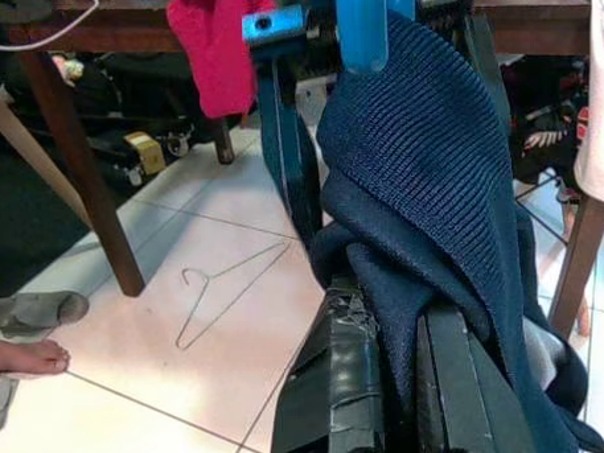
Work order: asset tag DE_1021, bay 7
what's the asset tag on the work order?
The asset tag is DE_1021.

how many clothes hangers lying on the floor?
just one

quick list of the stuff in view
gripper, navy cloth, pink cloth, wire hanger, table legs, bare foot, tiled floor

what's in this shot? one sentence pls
A gripper with blue parts and black tape holds a dark navy ribbed cloth above a tiled floor, with wooden table legs around it.

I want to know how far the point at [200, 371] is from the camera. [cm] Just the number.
109.2

